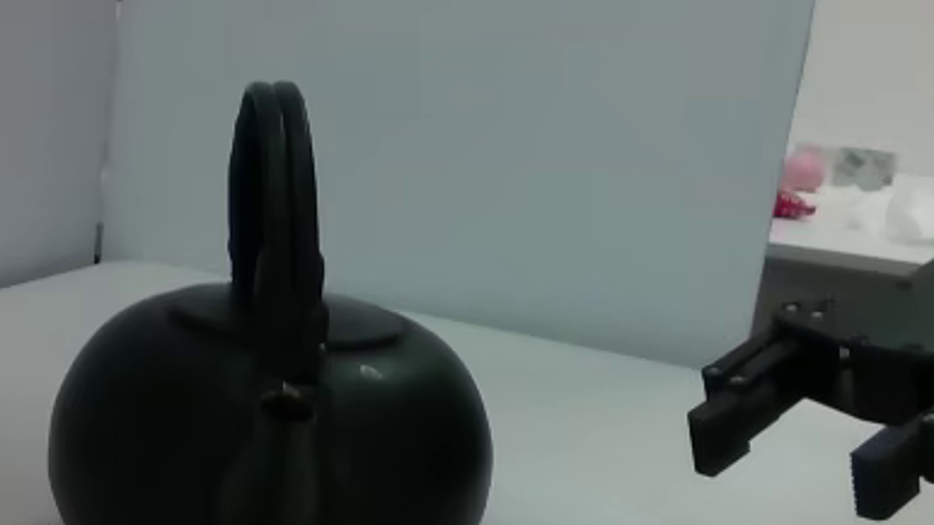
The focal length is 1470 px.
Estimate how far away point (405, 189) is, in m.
0.85
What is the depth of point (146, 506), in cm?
40.1
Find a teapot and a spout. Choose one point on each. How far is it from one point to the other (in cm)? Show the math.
Teapot: at (269, 451), depth ~ 37.6 cm
Spout: at (269, 499), depth ~ 38.2 cm
Offset across the image ~ 1.3 cm
Depth offset = 38.2 - 37.6 = 0.6 cm
Distance = sqrt(offset across the image**2 + depth offset**2) = sqrt(1.3**2 + 0.6**2) = 1.4 cm
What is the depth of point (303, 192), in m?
0.40
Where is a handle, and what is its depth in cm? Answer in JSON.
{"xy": [274, 231], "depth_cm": 39.1}
